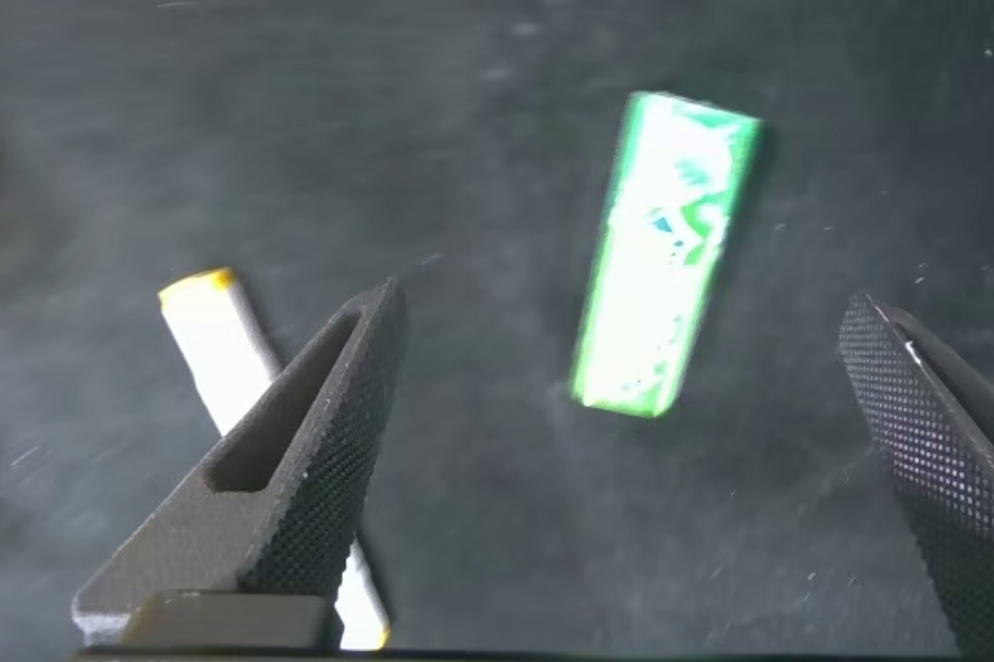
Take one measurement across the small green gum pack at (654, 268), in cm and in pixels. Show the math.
True span ≈ 8.0 cm
Endpoints: (616, 410), (700, 103)
Apparent span = sqrt((700 - 616)^2 + (410 - 103)^2) = 318 px
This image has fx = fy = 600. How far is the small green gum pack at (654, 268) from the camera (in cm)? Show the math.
Depth = focal length * true span / apparent span = 600 * 8.0 / 318 = 15.1 cm
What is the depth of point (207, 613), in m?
0.062
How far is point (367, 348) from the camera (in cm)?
10.3
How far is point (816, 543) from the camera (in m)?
0.197
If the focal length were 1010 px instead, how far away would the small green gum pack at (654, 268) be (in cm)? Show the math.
Depth = focal length * true span / apparent span = 1010 * 8.0 / 318 = 25.4 cm
